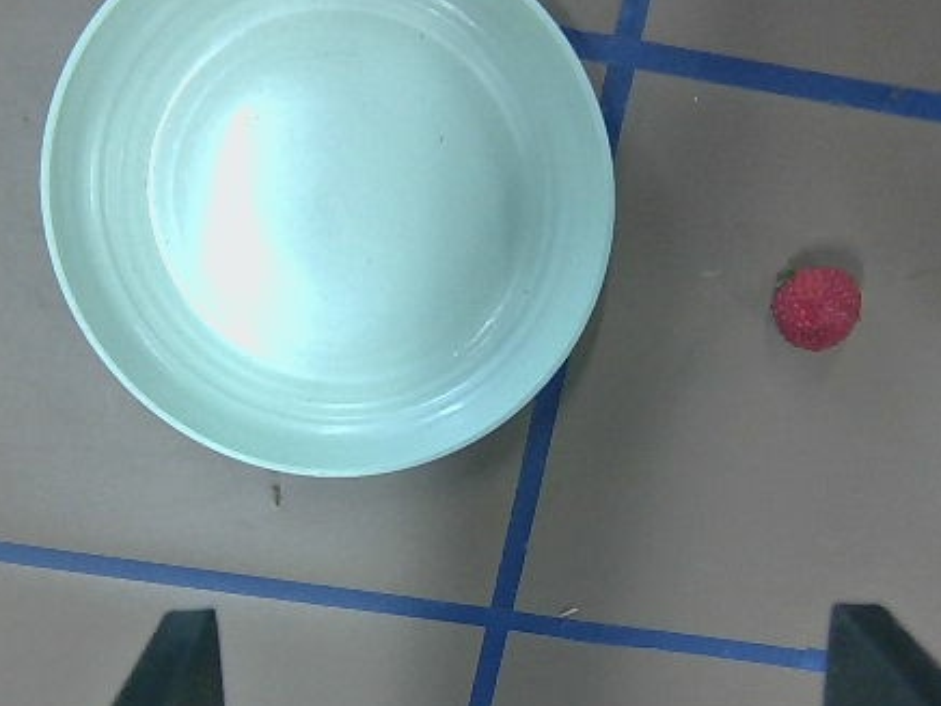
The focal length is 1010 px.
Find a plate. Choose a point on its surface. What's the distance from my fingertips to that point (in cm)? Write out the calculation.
Where the fingertips would meet: pixel (521, 632), depth ≈ 15.9 cm
Plate: pixel (329, 186), depth ≈ 36.8 cm
Ahead = object depth - fingertip depth = 36.8 - 15.9 = 20.9 cm
Right of the fingertips ≈ -5.5 cm
Down from the fingertips ≈ -11.2 cm
Straight-line distance = √(ahead² + right² + down²) = √(20.9² + (-5.5)² + (-11.2)²) = 24.3 cm
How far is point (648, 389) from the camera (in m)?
0.404
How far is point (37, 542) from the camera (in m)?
0.426
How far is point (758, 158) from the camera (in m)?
0.373
